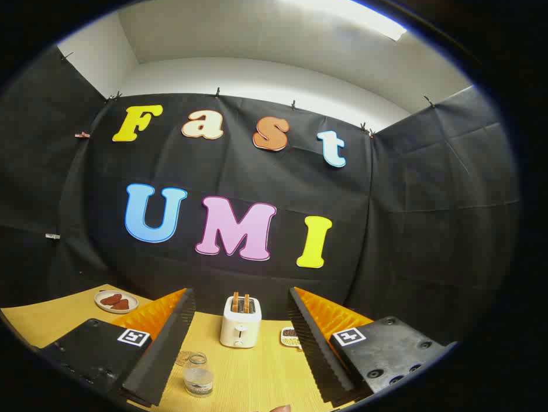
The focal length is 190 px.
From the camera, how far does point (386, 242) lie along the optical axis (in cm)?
91.3

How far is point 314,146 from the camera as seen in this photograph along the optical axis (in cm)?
101.8

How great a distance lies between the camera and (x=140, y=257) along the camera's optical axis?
2.278ft

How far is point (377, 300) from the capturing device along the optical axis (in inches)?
32.23

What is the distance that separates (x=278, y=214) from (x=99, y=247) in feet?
3.073

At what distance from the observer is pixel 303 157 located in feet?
3.227

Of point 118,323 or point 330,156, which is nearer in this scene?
point 118,323

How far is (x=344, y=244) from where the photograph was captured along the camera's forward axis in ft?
3.122

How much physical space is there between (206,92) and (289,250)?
3.954ft

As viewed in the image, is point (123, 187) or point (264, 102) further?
point (264, 102)

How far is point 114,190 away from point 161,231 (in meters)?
0.369

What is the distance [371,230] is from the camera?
3.253ft

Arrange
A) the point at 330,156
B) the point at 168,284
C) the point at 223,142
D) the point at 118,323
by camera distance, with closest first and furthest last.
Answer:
the point at 118,323 < the point at 168,284 < the point at 223,142 < the point at 330,156

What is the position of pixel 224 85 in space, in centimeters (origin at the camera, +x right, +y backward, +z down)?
(-29.3, -103.1, -94.5)

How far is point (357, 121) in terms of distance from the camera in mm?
1213

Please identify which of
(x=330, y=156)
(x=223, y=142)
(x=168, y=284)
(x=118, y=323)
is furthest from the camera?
(x=330, y=156)

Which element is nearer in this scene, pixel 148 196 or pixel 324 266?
pixel 148 196

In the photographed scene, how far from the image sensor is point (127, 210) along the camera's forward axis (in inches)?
28.06

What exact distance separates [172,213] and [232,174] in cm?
34.6

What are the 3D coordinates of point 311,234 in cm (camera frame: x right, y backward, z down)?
(18.5, -91.2, 15.4)

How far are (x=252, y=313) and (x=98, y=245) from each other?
0.839 meters

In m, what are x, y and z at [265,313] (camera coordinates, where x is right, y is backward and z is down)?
(-0.021, -0.785, 0.585)

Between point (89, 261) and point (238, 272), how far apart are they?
812 mm
